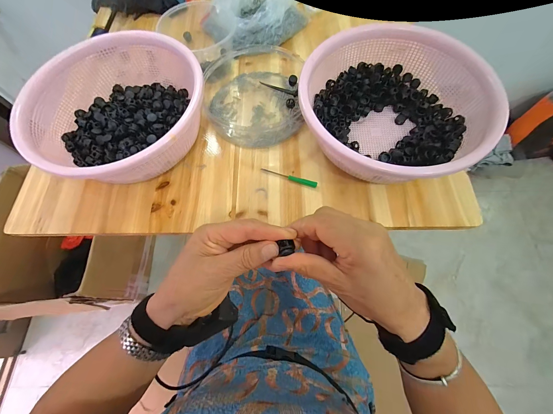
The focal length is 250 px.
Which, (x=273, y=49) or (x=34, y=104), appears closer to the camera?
(x=34, y=104)

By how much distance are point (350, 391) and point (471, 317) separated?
0.96m

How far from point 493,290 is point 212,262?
1.35 meters

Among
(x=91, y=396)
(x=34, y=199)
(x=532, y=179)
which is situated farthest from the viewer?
(x=532, y=179)

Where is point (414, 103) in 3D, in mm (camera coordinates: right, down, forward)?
(249, -187, 443)

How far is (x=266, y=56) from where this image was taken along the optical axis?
0.54 m

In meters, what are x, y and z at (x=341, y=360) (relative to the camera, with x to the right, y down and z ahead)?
(0.123, 0.290, 0.461)

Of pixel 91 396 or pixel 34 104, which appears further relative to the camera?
pixel 34 104

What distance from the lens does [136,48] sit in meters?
0.54

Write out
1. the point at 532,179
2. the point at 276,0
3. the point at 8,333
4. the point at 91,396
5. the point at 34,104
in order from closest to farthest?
the point at 91,396 → the point at 34,104 → the point at 276,0 → the point at 8,333 → the point at 532,179

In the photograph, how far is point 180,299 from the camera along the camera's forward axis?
0.699 ft

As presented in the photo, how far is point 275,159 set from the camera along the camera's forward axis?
1.420ft

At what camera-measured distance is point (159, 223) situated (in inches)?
15.67

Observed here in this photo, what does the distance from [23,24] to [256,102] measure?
4.005ft

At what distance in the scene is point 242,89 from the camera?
0.50m

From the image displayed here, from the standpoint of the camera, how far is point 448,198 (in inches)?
15.40

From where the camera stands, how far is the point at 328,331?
0.52 m

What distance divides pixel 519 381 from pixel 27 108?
5.293ft

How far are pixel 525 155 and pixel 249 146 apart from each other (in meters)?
1.50

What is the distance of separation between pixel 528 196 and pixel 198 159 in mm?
1525

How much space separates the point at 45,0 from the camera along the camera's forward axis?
37.70 inches

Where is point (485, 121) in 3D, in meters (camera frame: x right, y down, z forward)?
(0.284, -0.116, 0.333)
